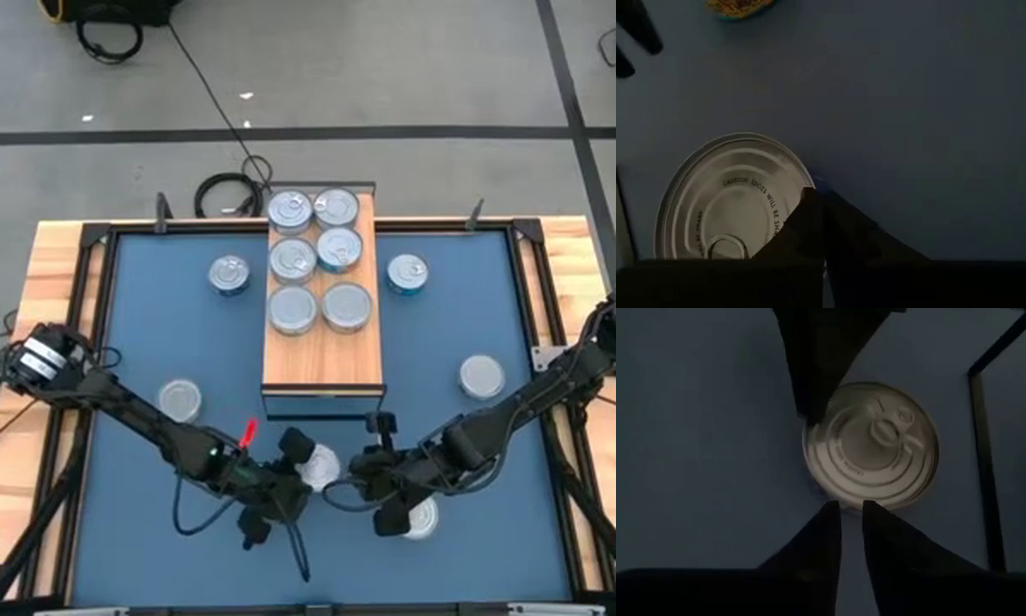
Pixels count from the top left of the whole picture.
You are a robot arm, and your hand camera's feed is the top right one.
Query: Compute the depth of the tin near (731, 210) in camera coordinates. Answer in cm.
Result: 13.1 cm
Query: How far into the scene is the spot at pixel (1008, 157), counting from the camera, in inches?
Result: 4.7 in
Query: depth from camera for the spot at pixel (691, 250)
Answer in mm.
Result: 129 mm
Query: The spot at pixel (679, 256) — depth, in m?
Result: 0.128 m
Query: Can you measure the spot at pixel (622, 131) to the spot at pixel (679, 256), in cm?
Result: 13.8 cm
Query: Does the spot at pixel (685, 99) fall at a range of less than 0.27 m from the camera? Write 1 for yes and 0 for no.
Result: 1
